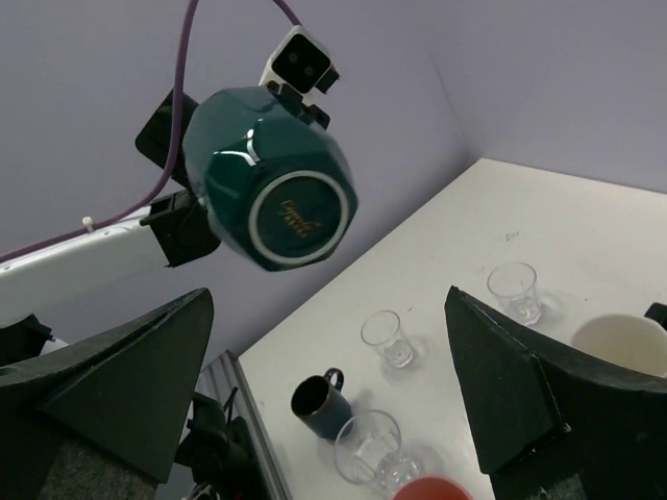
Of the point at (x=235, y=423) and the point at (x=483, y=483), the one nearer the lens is the point at (x=483, y=483).
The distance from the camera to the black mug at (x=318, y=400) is 59.6 centimetres.
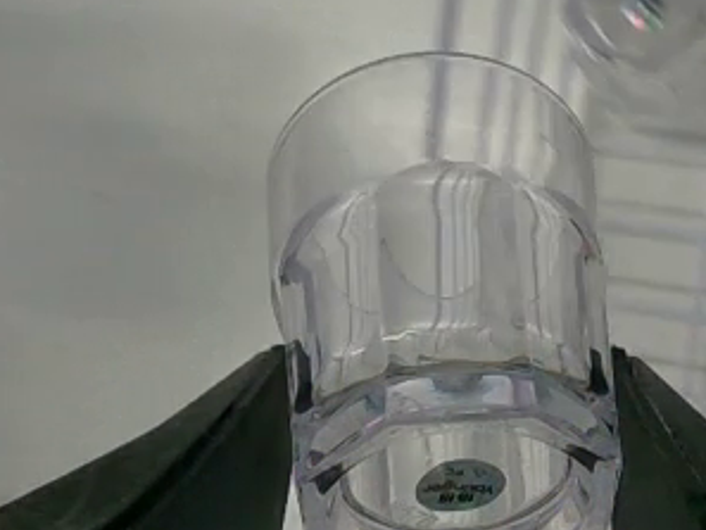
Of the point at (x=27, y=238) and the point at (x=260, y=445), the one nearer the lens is the point at (x=260, y=445).
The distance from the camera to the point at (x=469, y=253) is 13.4 centimetres.
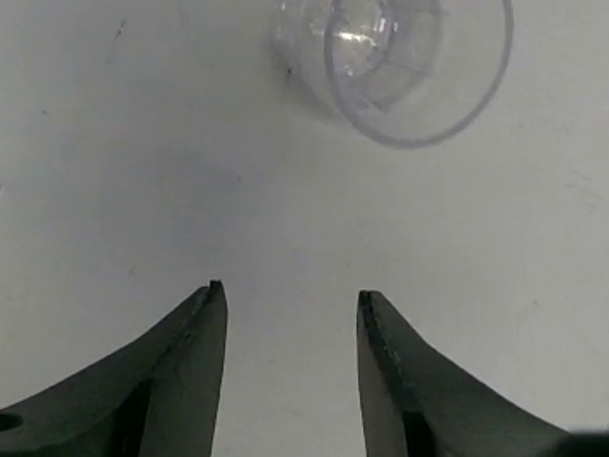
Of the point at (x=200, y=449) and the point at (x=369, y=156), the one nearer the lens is the point at (x=200, y=449).
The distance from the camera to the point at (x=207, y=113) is 25.1 centimetres.
